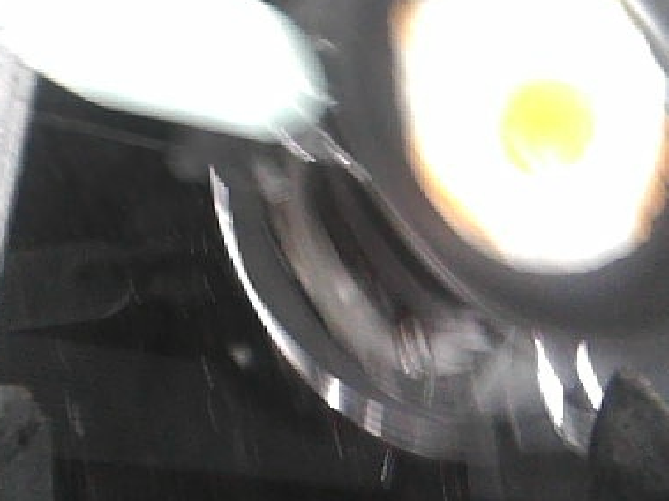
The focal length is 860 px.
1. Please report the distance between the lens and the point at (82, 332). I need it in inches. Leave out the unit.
10.0
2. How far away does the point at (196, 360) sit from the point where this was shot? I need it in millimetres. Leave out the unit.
267
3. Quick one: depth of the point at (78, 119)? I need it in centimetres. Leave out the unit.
27.4
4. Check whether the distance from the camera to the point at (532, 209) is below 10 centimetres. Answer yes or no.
no
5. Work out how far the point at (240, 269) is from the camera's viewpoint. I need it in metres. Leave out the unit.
0.281
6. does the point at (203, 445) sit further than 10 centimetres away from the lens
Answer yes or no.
yes
